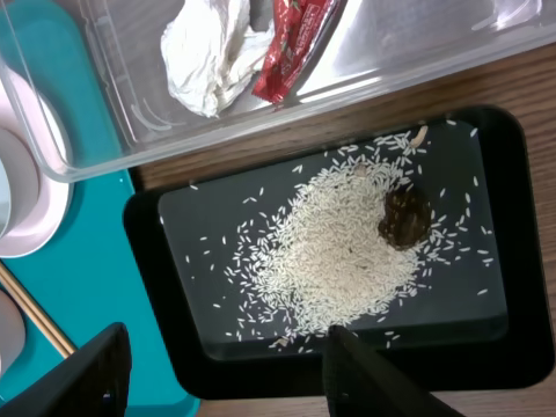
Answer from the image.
Lining up with the black tray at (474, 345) — what's the left/right and up/down move for the gripper? Use millimetres. A rough figure will do.
Answer: 188 millimetres right and 141 millimetres down should do it.
How much more must the gripper move forward for its fingers to be level with the black tray? Use millimetres. A rough figure will do.
Answer: About 142 millimetres along the axis.
